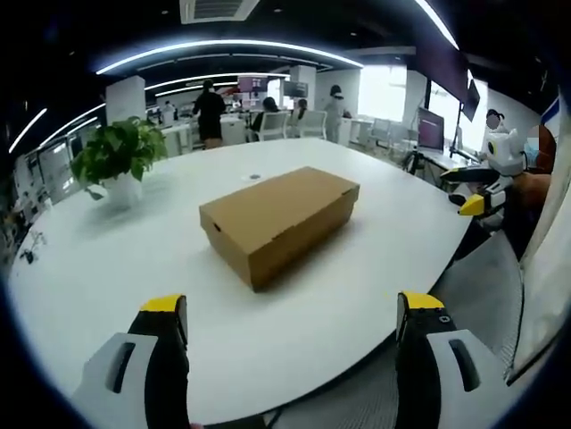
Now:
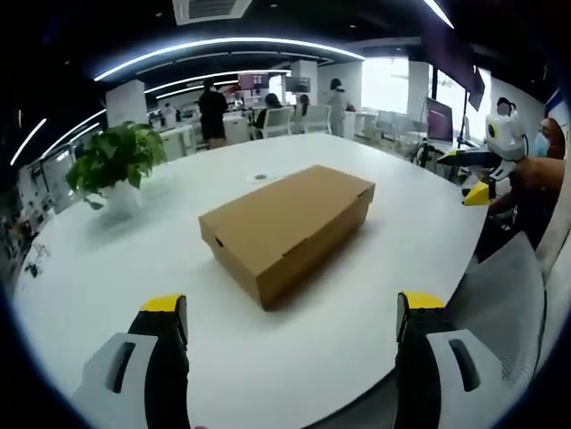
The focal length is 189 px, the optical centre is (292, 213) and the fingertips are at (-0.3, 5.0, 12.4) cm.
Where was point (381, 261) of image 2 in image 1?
[364, 255]
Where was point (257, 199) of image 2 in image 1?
[251, 194]
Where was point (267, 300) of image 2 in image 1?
[257, 282]
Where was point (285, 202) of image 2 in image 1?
[276, 197]
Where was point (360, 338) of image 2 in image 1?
[343, 319]
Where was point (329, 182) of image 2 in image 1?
[317, 182]
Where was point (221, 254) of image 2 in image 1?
[217, 239]
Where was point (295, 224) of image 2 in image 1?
[284, 215]
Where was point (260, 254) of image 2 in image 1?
[253, 237]
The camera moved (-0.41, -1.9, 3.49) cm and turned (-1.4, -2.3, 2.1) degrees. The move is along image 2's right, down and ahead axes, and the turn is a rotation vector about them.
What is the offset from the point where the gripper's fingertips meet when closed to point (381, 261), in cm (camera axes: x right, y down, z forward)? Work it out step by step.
Same point in image 1: (364, 255)
Lens distortion: too large to triangulate
Depth ≈ 30.6 cm
Right of the camera ≈ 16.0 cm
Down from the camera ≈ 8.7 cm
From the fingertips = (right, down, depth) - fingertips = (16.0, 8.7, 30.6) - (-0.3, 5.0, 12.4) = (16.3, 3.7, 18.2) cm
Between the fingers? no
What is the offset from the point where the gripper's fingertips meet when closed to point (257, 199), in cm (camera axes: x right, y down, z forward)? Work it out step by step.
Same point in image 1: (251, 194)
Lens distortion: small
Corrected for the turn = (251, 194) rotated by (1.4, 2.3, -2.1) degrees = (258, 191)
Disparity in y = 191 - 199 = -8 px, too small to triangulate
Depth ≈ 31.0 cm
Right of the camera = (x - centre x) · depth / focal length = (257 - 292) · 31.0 / 189 = -5.7 cm
Down from the camera = (y - centre y) · depth / focal length = (199 - 213) · 31.0 / 189 = -2.3 cm
From the fingertips = (right, down, depth) - fingertips = (-5.7, -2.3, 31.0) - (-0.3, 5.0, 12.4) = (-5.4, -7.3, 18.6) cm
Between the fingers? no
